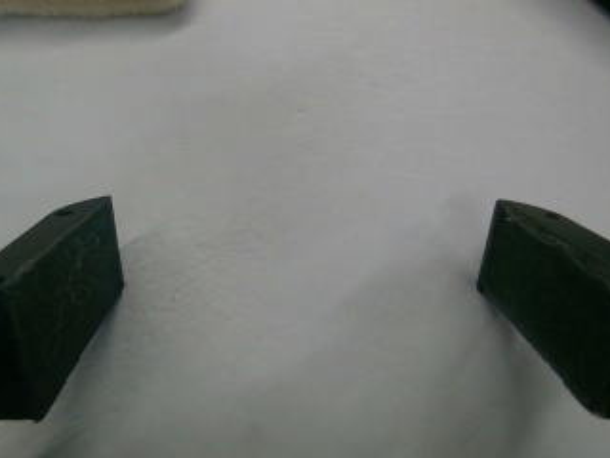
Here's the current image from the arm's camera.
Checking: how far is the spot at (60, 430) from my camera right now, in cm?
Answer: About 8.2 centimeters.
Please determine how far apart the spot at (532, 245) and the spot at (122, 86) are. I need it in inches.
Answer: About 4.5 inches, straight-line.
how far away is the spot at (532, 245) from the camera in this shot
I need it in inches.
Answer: The camera is 3.0 inches from the spot at (532, 245).
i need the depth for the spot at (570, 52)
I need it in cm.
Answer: Close to 14.3 centimeters.
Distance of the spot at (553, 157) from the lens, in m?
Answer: About 0.124 meters from the camera.
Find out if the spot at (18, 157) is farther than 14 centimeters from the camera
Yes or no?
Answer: no
